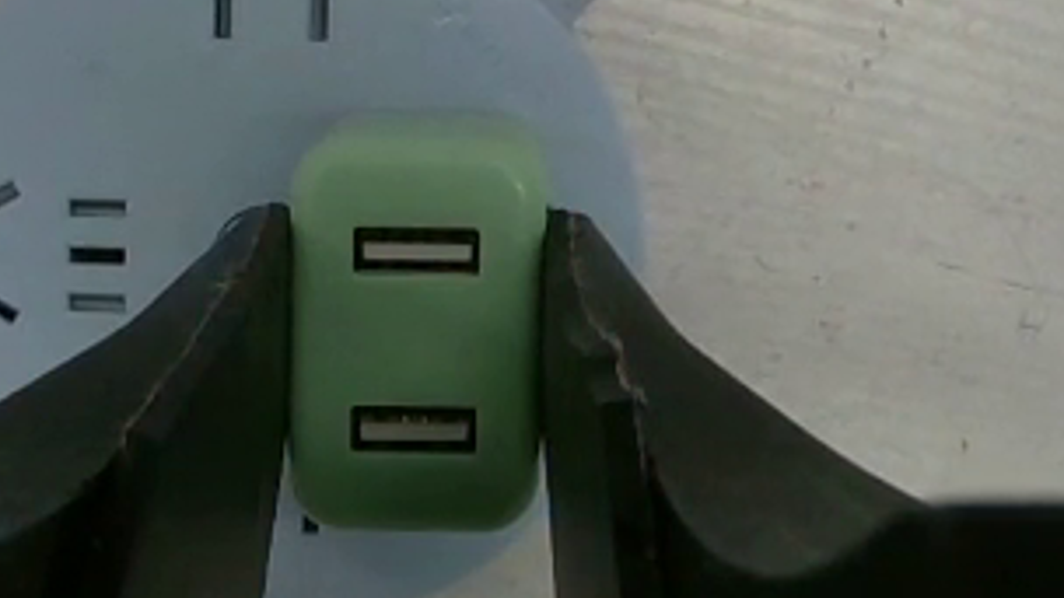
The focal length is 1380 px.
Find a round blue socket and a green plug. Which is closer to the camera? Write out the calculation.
Round blue socket: at (106, 113), depth ≈ 18.1 cm
Green plug: at (411, 354), depth ≈ 13.8 cm
Depths: 13.8 < 18.1
Closer to the camera: green plug
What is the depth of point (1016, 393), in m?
0.210
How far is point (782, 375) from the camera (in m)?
0.211
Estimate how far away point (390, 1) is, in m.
0.180
